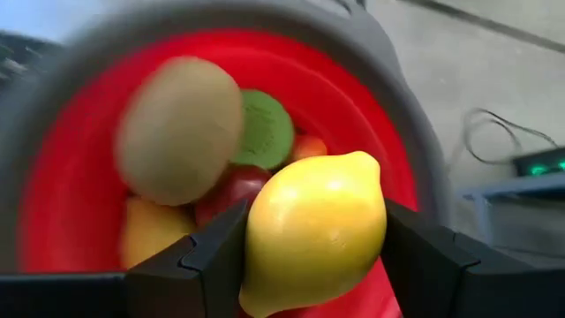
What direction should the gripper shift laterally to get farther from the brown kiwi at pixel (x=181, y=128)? right
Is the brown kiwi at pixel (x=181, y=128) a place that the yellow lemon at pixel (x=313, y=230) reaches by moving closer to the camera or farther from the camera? farther
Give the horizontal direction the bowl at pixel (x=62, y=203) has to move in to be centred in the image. right
